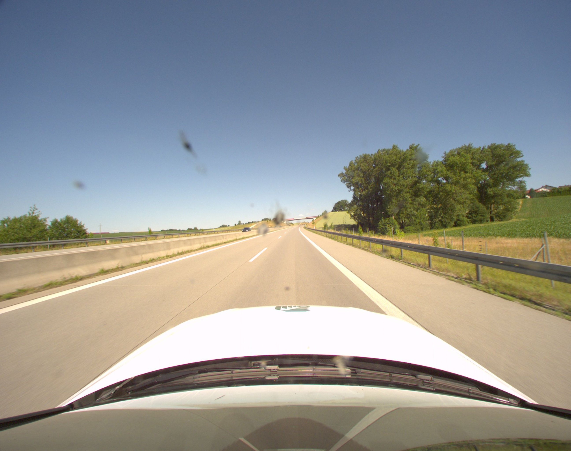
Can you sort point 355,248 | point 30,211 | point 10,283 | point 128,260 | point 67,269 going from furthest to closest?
point 30,211, point 355,248, point 128,260, point 67,269, point 10,283

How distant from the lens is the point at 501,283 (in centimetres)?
538

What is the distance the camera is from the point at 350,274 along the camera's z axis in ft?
21.6

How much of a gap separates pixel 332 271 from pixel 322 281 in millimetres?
1322

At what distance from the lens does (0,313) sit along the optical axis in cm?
394

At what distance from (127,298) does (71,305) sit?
34.9 inches

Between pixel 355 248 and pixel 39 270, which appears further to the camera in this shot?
pixel 355 248

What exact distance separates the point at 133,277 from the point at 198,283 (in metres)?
2.50

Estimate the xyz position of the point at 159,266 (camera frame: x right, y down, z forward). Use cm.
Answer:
(-521, 166, 854)

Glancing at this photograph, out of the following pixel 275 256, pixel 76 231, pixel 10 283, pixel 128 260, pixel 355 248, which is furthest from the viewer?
pixel 76 231

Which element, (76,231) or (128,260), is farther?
(76,231)

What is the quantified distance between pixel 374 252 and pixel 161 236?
30.3m

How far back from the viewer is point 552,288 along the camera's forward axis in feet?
17.1

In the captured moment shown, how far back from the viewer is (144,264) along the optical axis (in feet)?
29.5

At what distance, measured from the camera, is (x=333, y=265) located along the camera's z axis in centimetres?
832

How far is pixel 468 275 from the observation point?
6102mm

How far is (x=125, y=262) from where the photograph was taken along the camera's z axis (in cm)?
837

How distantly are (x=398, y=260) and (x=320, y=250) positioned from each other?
509 cm

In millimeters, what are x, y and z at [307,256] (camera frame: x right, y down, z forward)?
(899, 1587, 10686)

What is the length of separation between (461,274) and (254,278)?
20.1 ft

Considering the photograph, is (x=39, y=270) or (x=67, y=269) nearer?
(x=39, y=270)

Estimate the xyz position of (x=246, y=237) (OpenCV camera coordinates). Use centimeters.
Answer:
(-579, 179, 2904)

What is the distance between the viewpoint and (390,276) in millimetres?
6282
